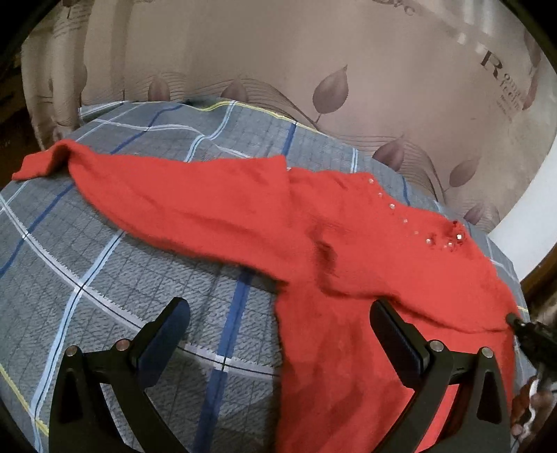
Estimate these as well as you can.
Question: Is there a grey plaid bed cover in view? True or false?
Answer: True

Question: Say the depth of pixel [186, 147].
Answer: About 0.212 m

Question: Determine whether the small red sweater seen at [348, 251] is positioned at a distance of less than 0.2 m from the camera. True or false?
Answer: True

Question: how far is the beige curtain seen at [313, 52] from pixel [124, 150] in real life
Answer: About 0.295 m

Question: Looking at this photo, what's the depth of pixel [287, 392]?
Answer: About 0.092 m

